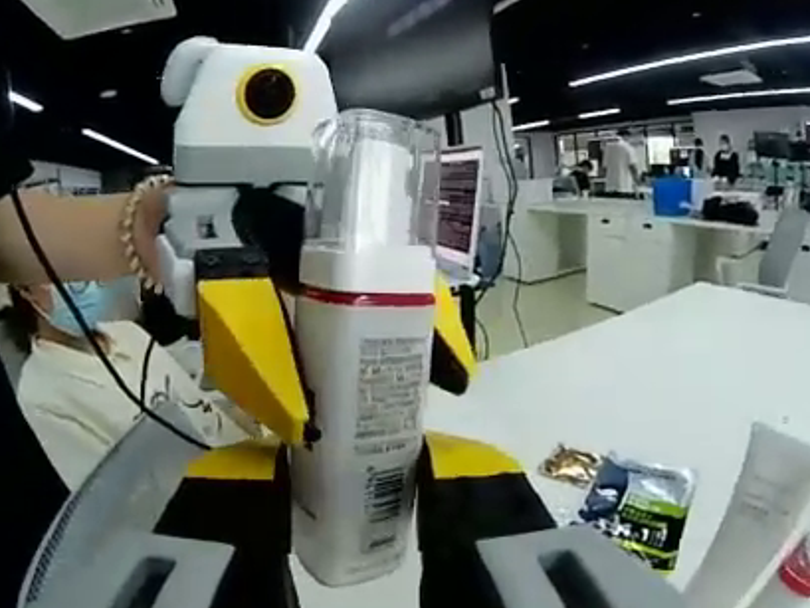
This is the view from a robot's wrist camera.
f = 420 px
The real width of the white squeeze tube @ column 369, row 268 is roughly 1 in.
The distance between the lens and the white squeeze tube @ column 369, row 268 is 3 in.
